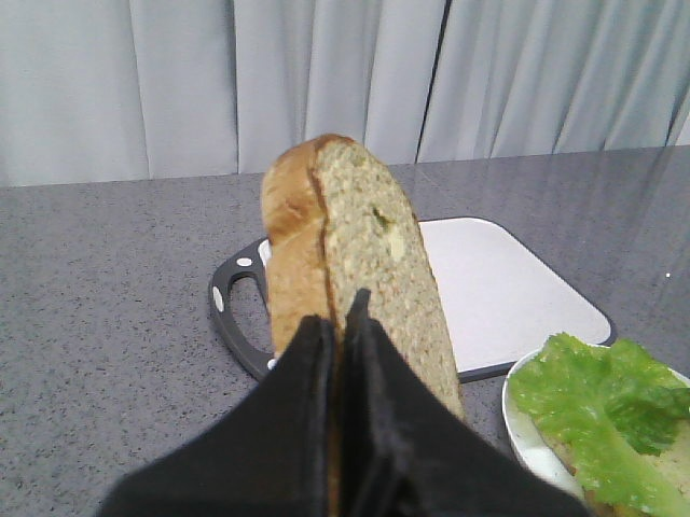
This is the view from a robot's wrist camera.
Input: Tell which is farther away: pixel 541,256 or the bread seen at 345,252.
Output: Pixel 541,256
Input: How far away does pixel 662,340 sit from the point where this was shot in centimeters?
Output: 50.1 cm
Input: Would you say pixel 19,472 or pixel 318,129 is farther from the camera?
Output: Pixel 318,129
Input: Measured from the camera, is pixel 127,206 farther than pixel 561,365?
Output: Yes
Input: does pixel 444,241 sit further than 30 cm away from the lens
Output: Yes
Input: What's the straight distance from pixel 541,256 over to the bread seen at 345,252 in centimeters?
Output: 52.9 cm
Input: Please give distance of pixel 318,129 from pixel 127,206. [centimeters]
Output: 27.4 cm
